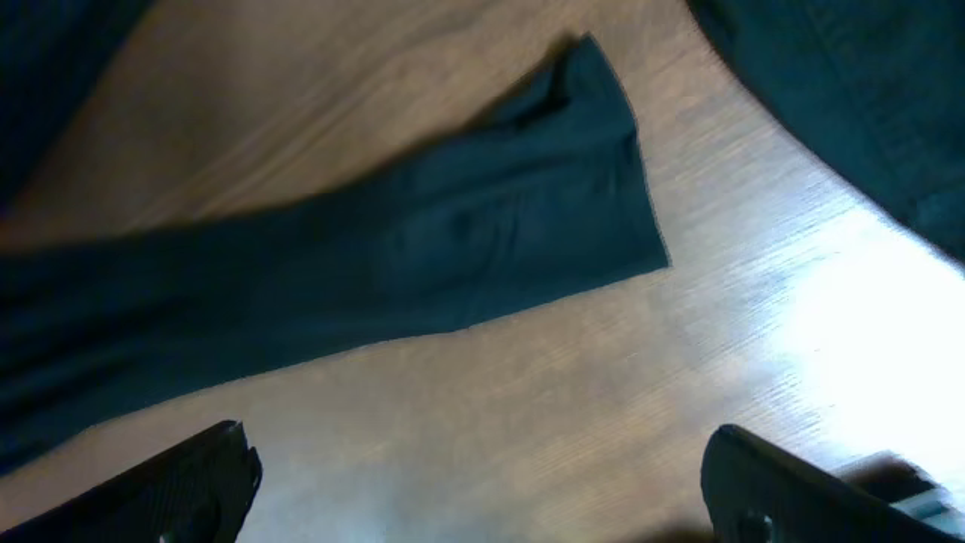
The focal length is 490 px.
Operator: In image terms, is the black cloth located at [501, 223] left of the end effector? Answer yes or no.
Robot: No
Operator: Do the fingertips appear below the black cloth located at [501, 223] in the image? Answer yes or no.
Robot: Yes.
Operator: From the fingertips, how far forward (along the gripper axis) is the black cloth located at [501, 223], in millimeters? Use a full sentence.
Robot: The remaining forward travel before the fingers are even with the black cloth located at [501, 223] is 182 mm.
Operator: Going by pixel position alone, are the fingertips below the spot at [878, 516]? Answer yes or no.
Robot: No.
